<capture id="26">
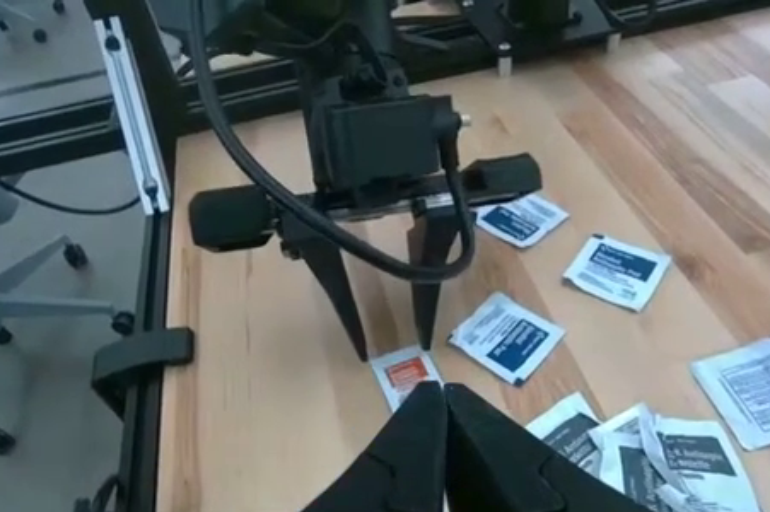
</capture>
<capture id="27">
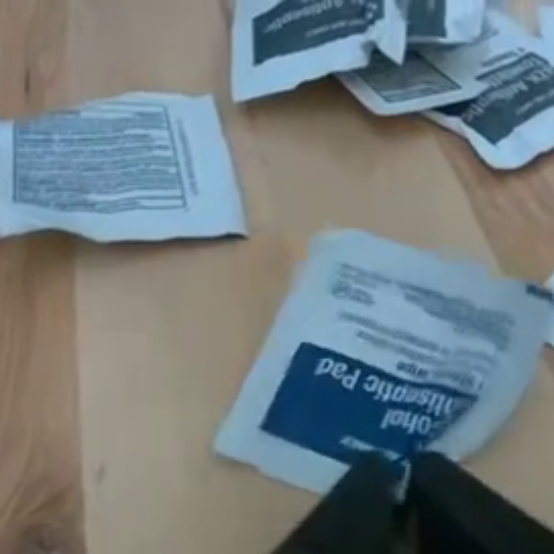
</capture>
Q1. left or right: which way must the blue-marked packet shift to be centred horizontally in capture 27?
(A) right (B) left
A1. B

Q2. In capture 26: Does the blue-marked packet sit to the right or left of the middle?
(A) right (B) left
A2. A

